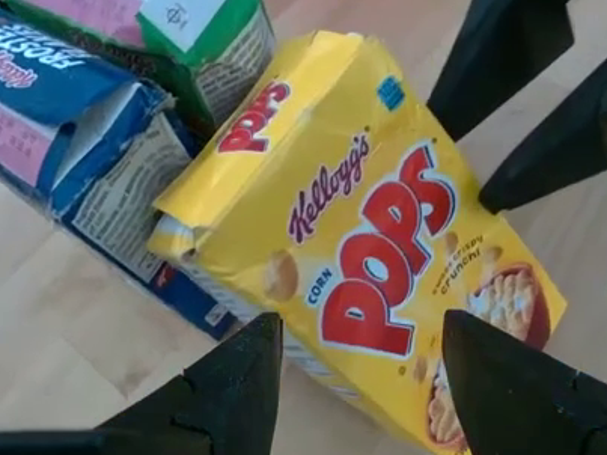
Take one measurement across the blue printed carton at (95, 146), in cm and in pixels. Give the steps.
Actual span ~ 4.3 cm
Edges: (46, 213), (144, 83)
Apparent span = sqrt((144 - 46)**2 + (213 - 83)**2) = 163 px
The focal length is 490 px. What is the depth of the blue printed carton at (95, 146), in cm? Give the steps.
Depth = focal length * actual span / apparent span = 490 * 4.3 / 163 = 12.9 cm
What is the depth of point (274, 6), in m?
0.304
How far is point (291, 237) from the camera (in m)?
0.120
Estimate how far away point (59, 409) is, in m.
0.211
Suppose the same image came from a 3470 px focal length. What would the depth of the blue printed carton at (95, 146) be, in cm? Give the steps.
Depth = focal length * actual span / apparent span = 3470 * 4.3 / 163 = 91.5 cm
